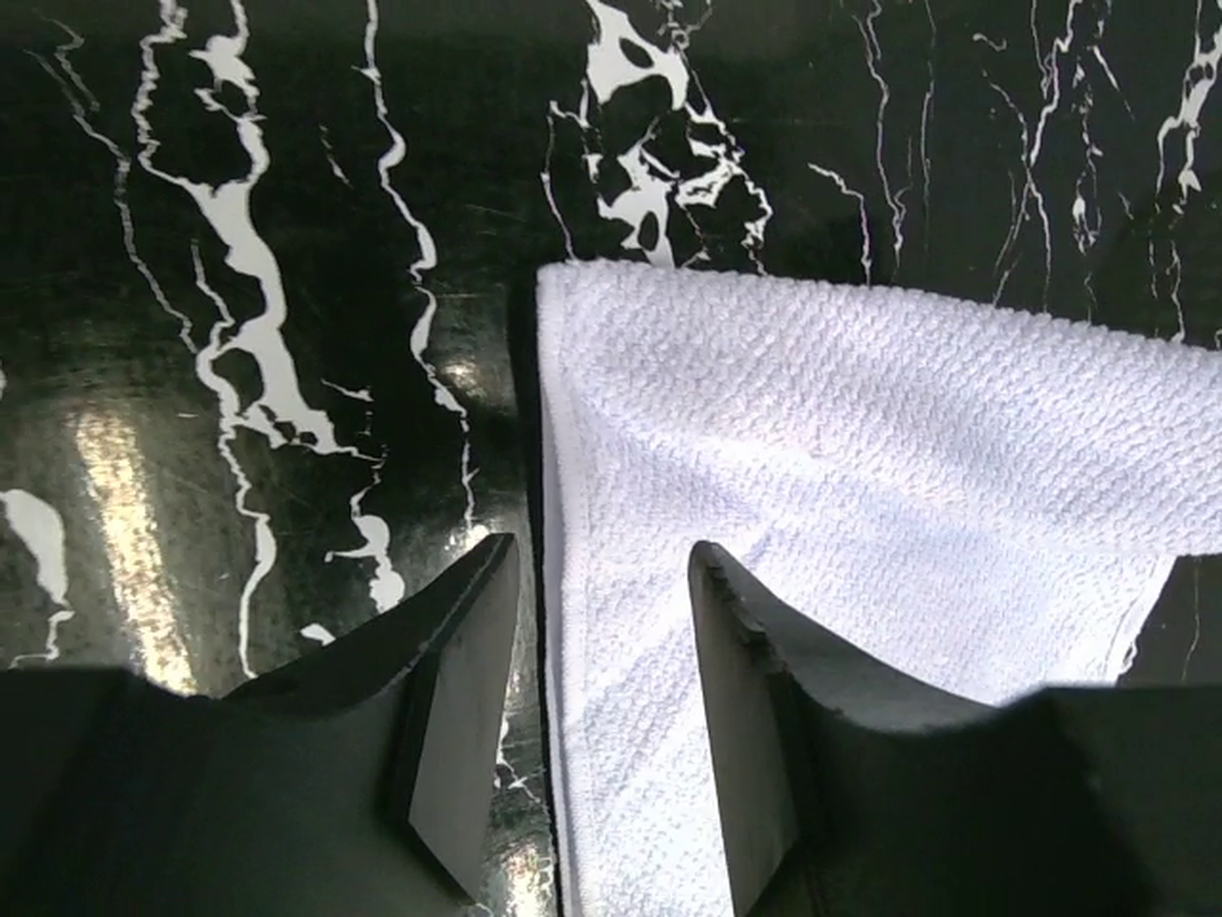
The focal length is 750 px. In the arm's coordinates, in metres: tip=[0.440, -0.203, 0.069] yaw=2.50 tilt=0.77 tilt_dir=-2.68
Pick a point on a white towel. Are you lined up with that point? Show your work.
White towel: pixel (974, 486)
Where the gripper would land if lowered straight down: (524, 499)
Offset right in the image ≈ 0.130 m
Offset up in the image ≈ 0.000 m
Image right, in the arm's axes = (cos(yaw), sin(yaw)) = (cos(2.50), sin(2.50)) = (-0.801, 0.598)
Image up, in the arm's axes = (-sin(yaw), cos(yaw)) = (-0.598, -0.801)
Move = offset right × image right + offset up × image up = 0.130 × (-0.801, 0.598) + 0.000 × (-0.598, -0.801) = (-0.104, 0.078) m
New position = tip + move = (0.440, -0.203) + (-0.104, 0.078) = (0.336, -0.125) m
Distance to move = √((-0.104)² + 0.078²) = 0.130 m
Lined up (within 0.02 m)? 0.130 ≥ 0.02, so no
